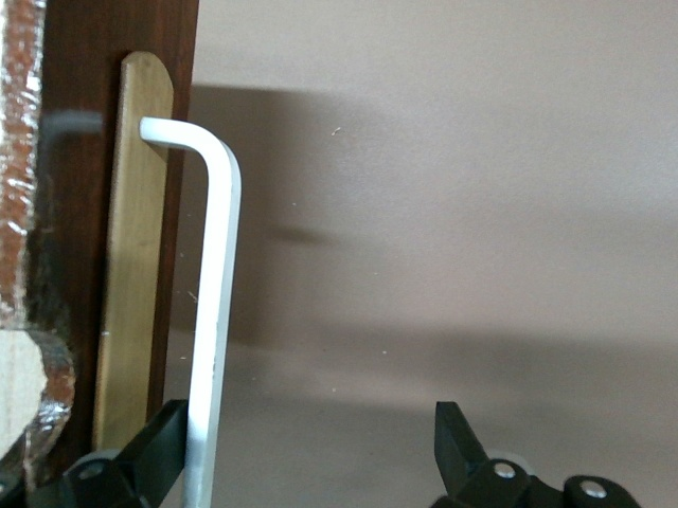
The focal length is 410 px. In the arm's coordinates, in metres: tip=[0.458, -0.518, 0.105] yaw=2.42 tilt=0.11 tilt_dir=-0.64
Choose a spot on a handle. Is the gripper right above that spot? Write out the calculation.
Handle: pixel (218, 307)
Spot straight below the gripper: (345, 334)
Error right in the image ≈ -0.025 m
Error up in the image ≈ 0.050 m
Image right, in the arm's axes = (cos(yaw), sin(yaw)) = (cos(2.42), sin(2.42)) = (-0.751, 0.661)
Image up, in the arm's axes = (-sin(yaw), cos(yaw)) = (-0.661, -0.751)
Move = error right × image right + error up × image up = -0.025 × (-0.751, 0.661) + 0.050 × (-0.661, -0.751) = (-0.014, -0.054) m
New position = tip + move = (0.458, -0.518) + (-0.014, -0.054) = (0.444, -0.572) m
Length of the move = √((-0.014)² + (-0.054)²) = 0.056 m
Lined up (within 0.02 m)? 0.056 ≥ 0.02, so no
